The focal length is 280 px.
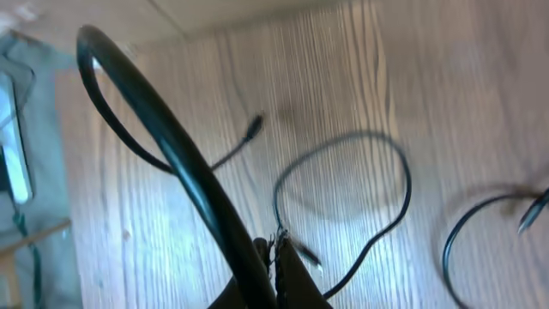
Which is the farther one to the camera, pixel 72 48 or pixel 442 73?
pixel 72 48

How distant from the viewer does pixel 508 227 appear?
0.943ft

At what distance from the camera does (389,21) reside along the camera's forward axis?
0.308 meters

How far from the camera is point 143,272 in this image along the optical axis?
361 millimetres

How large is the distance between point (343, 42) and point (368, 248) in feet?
0.770

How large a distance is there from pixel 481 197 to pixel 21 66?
202.0 centimetres

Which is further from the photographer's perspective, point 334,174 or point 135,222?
point 135,222

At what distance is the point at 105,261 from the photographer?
0.370 m

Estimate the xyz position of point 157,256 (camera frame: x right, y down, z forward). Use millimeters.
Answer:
(-152, 130, 357)

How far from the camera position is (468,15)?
0.294 meters

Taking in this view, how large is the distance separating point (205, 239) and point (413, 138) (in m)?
0.271

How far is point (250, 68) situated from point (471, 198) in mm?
286

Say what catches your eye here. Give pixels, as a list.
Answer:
- thin black held cable [163,141]

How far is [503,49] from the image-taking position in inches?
11.35

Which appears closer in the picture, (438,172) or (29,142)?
(438,172)

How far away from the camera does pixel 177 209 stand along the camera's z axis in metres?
0.352

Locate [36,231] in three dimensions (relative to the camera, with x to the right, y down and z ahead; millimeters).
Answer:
(-1230, 393, 1420)

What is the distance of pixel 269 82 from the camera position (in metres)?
0.332
